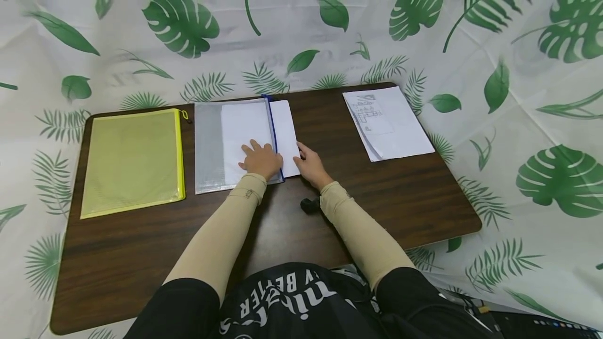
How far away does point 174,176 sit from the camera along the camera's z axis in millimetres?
586

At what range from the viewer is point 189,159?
61.9 centimetres

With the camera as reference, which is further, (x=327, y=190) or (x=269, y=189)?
(x=269, y=189)

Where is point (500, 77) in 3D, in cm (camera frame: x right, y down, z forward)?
(43.5, -22.1, 48.4)

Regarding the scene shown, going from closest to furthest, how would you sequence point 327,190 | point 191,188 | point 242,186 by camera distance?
point 242,186 → point 327,190 → point 191,188

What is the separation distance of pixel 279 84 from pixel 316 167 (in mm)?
366

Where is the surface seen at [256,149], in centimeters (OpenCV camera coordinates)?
(-11.3, -6.3, 60.7)

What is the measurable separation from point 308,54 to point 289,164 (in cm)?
35.9

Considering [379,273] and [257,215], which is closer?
[379,273]

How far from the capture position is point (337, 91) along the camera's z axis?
797 mm

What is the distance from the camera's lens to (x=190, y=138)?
65.4 cm

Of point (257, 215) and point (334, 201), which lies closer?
point (334, 201)

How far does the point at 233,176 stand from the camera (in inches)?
23.75

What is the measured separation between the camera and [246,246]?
1.792ft

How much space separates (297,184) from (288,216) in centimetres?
10.1

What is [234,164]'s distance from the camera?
62.0 centimetres

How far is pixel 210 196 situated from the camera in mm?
577

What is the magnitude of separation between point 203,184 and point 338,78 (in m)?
0.575

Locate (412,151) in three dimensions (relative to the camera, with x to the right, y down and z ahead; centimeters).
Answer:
(34.9, -6.5, 68.8)

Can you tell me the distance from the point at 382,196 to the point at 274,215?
0.962 ft

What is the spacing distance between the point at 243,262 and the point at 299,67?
623 mm

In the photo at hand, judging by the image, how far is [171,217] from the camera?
21.67 inches

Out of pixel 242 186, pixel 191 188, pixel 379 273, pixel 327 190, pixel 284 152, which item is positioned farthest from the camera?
pixel 284 152
